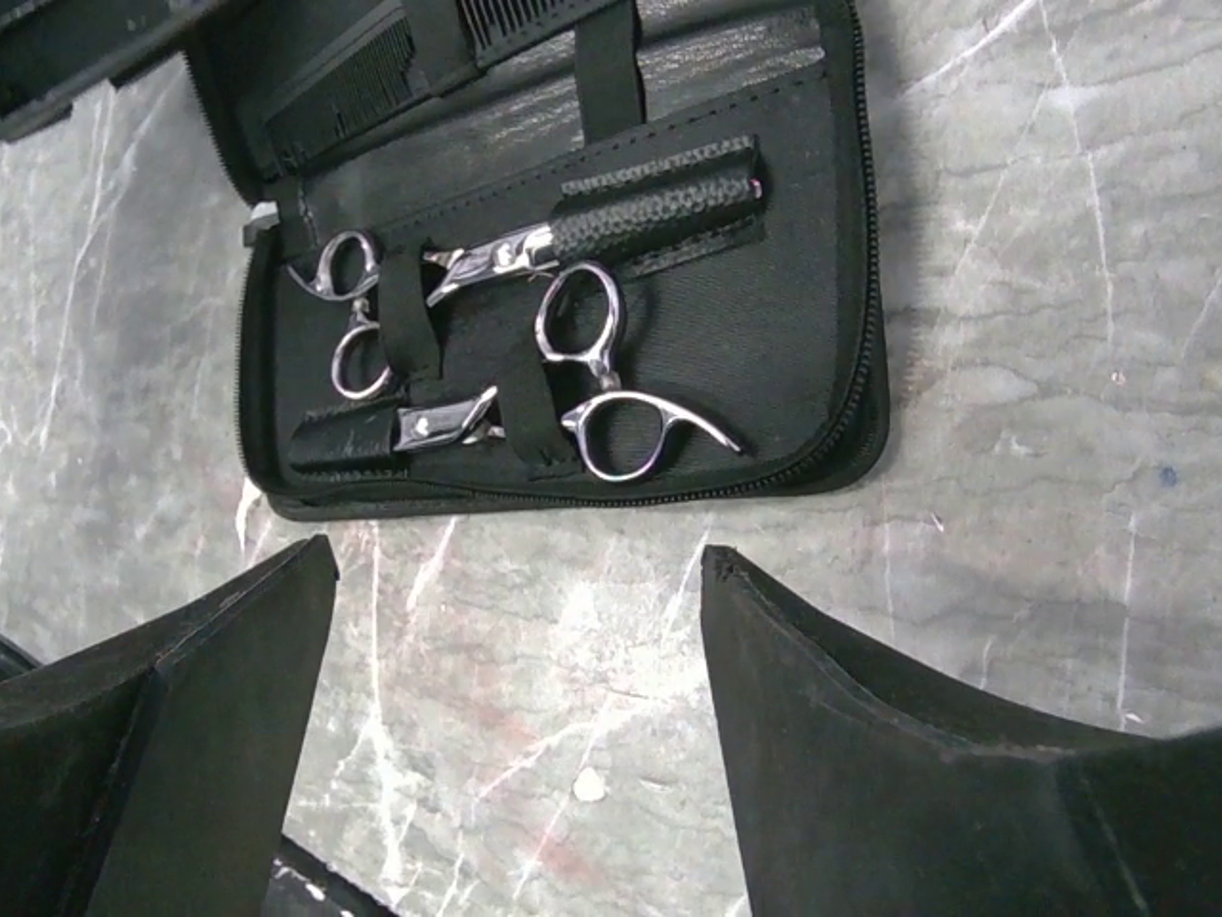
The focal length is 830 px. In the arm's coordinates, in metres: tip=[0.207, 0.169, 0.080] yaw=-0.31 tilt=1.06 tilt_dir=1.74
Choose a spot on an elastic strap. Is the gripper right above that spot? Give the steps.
Elastic strap: at (610, 86)
Going straight down, the gripper lands at: (703, 533)
Error right in the picture ≈ -0.020 m
Error up in the picture ≈ 0.113 m
Picture right, in the arm's axes = (cos(yaw), sin(yaw)) = (cos(-0.31), sin(-0.31)) = (0.952, -0.305)
Picture up, in the arm's axes = (-sin(yaw), cos(yaw)) = (0.305, 0.952)
Move = error right · picture right + error up · picture up = -0.020 · (0.952, -0.305) + 0.113 · (0.305, 0.952) = (0.015, 0.114) m
Goal = tip + move = (0.207, 0.169) + (0.015, 0.114) = (0.222, 0.283) m
Distance to move = √(0.015² + 0.114²) = 0.115 m
Lined up (within 0.02 m)? 0.115 ≥ 0.02, so no
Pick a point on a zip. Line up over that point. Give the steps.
Zip: at (789, 476)
Going straight down, the gripper lands at: (703, 533)
Error right in the picture ≈ 0.026 m
Error up in the picture ≈ 0.015 m
Picture right, in the arm's axes = (cos(yaw), sin(yaw)) = (cos(-0.31), sin(-0.31)) = (0.952, -0.305)
Picture up, in the arm's axes = (-sin(yaw), cos(yaw)) = (0.305, 0.952)
Move = error right · picture right + error up · picture up = 0.026 · (0.952, -0.305) + 0.015 · (0.305, 0.952) = (0.029, 0.006) m
Goal = tip + move = (0.207, 0.169) + (0.029, 0.006) = (0.236, 0.175) m
Distance to move = √(0.029² + 0.006²) = 0.030 m
Lined up before moving (within 0.02 m)? 0.030 ≥ 0.02, so no
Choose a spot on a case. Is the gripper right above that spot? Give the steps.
Case: at (430, 123)
Going straight down, the gripper lands at: (703, 533)
Error right in the picture ≈ -0.085 m
Error up in the picture ≈ 0.120 m
Picture right, in the arm's axes = (cos(yaw), sin(yaw)) = (cos(-0.31), sin(-0.31)) = (0.952, -0.305)
Picture up, in the arm's axes = (-sin(yaw), cos(yaw)) = (0.305, 0.952)
Move = error right · picture right + error up · picture up = -0.085 · (0.952, -0.305) + 0.120 · (0.305, 0.952) = (-0.044, 0.140) m
Goal = tip + move = (0.207, 0.169) + (-0.044, 0.140) = (0.163, 0.309) m
Distance to move = √((-0.044)² + 0.140²) = 0.147 m
Lined up (within 0.02 m)? 0.147 ≥ 0.02, so no
